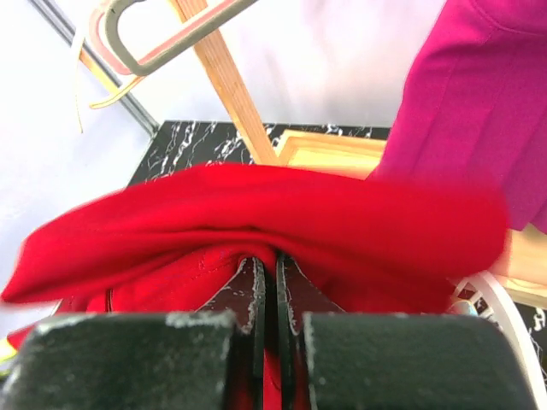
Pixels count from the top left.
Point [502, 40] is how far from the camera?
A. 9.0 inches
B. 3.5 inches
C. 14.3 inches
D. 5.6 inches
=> A
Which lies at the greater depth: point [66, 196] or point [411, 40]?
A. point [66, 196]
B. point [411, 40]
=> A
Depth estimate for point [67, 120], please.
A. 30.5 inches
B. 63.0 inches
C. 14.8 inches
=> A
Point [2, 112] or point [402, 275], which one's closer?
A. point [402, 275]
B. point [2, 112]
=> A
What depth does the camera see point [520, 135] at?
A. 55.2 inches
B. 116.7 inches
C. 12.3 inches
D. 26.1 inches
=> C
